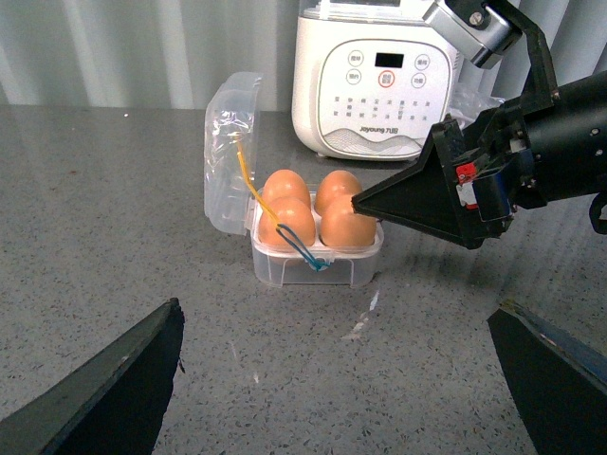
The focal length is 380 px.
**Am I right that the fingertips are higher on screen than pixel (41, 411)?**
Yes.

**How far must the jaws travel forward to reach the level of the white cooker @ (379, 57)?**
14.9 inches along the approach axis.

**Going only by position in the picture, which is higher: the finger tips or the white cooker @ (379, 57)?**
In the picture, the white cooker @ (379, 57) appears higher than the finger tips.

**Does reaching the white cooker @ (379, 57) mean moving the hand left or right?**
My answer: right.

